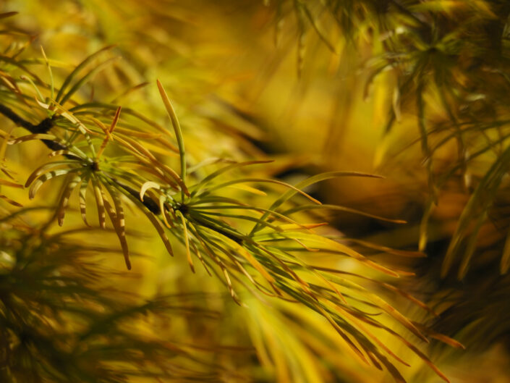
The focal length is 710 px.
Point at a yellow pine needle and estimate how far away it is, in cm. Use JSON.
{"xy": [186, 240], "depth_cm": 21.0}
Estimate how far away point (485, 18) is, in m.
0.26
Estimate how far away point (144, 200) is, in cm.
23.0
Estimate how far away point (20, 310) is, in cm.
26.1
